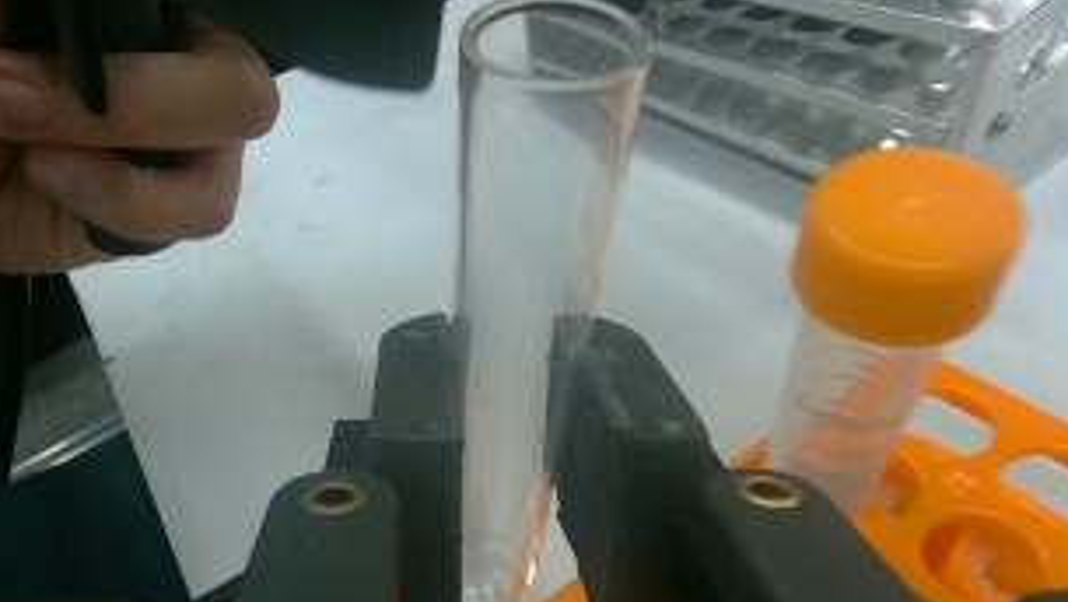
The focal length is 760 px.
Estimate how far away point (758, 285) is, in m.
0.264
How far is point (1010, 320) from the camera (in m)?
0.228
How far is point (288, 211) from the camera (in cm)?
36.8
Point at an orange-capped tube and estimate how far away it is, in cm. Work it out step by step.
Pixel: (912, 218)
Opposite edges: (793, 279), (940, 352)
Apparent size = sqrt((940 - 793)^2 + (352 - 279)^2) = 164 px
Physical size ≈ 1.7 cm
Distance from the camera = focal length * physical size / apparent size = 760 * 1.7 / 164 = 7.9 cm
